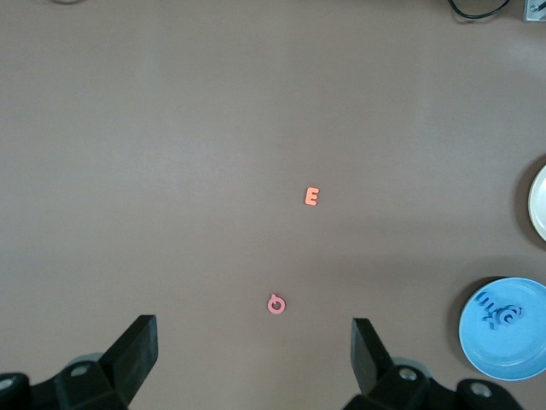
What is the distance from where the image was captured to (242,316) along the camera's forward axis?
0.647 meters

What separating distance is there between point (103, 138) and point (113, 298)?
31.2 cm

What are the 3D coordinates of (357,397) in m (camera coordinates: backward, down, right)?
(-0.086, 0.050, 0.021)

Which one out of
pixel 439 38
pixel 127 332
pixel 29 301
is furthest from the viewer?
pixel 29 301

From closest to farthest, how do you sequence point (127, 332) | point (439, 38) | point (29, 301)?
point (127, 332), point (439, 38), point (29, 301)

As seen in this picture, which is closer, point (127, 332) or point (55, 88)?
point (127, 332)

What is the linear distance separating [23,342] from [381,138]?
2.663ft

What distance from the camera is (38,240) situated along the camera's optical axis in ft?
2.118

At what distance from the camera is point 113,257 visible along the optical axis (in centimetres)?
64.5

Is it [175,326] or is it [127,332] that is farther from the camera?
[175,326]

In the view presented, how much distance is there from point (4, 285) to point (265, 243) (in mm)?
527

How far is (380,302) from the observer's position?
0.640 meters

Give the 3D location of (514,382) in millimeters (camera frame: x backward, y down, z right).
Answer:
(-645, 341, 468)

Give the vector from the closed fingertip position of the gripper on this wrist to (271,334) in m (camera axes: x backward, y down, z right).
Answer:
(-0.484, 0.184, 0.003)

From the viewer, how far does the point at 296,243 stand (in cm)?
63.6

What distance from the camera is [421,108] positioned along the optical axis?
2.025ft

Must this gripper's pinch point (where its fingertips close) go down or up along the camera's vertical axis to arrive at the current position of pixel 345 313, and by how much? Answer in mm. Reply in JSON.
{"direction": "down", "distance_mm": 141}

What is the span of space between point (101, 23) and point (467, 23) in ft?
2.245

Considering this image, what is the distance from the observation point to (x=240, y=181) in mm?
631

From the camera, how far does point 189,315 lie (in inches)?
25.55

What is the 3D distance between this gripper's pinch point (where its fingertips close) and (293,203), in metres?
0.475

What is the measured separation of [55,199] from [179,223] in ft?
0.819

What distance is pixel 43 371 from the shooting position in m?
0.661

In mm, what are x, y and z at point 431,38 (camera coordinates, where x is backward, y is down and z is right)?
(-609, -317, 289)

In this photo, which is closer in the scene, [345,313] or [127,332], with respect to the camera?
[127,332]

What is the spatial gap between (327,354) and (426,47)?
0.614 meters

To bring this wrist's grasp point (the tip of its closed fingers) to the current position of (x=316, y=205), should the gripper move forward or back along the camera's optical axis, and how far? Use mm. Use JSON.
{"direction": "forward", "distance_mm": 467}
